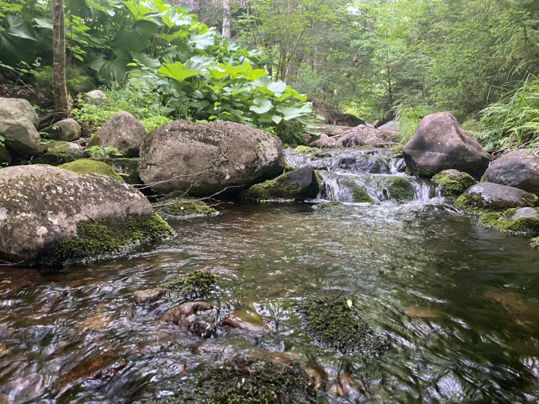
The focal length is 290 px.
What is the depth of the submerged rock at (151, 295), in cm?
210.4
